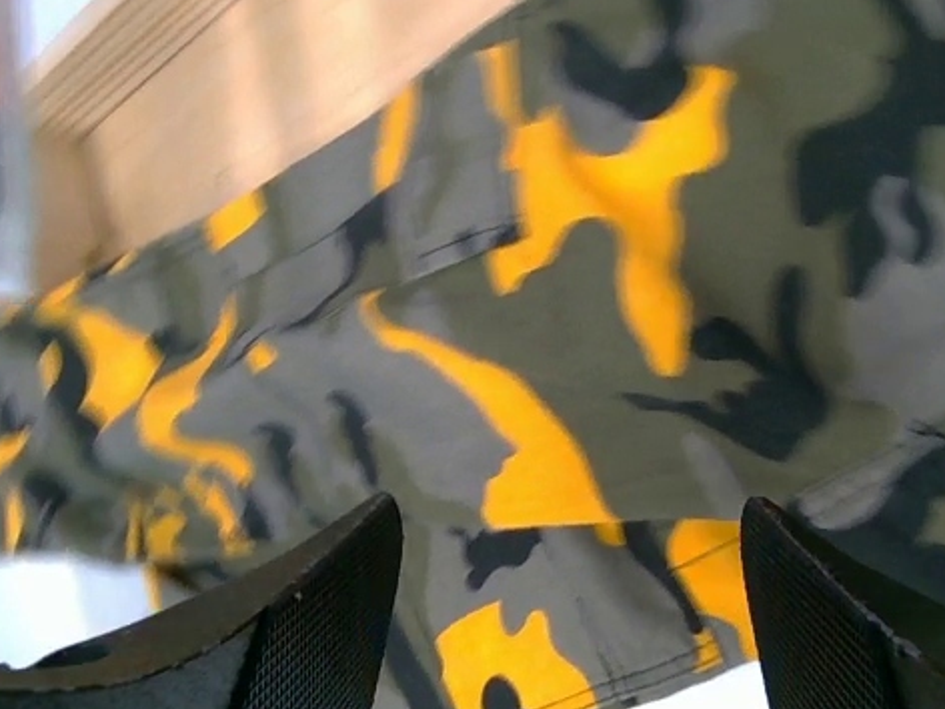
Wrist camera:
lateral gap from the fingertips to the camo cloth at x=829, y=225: Right: 0.078 m.
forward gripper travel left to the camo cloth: 0.116 m.
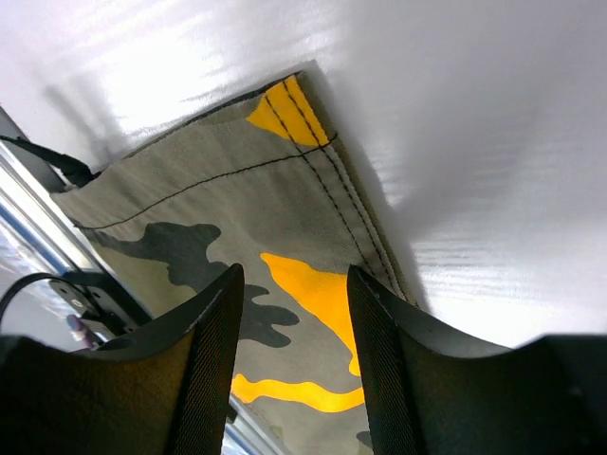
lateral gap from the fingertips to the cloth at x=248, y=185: Left: 0.017 m.
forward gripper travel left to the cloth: 0.018 m.
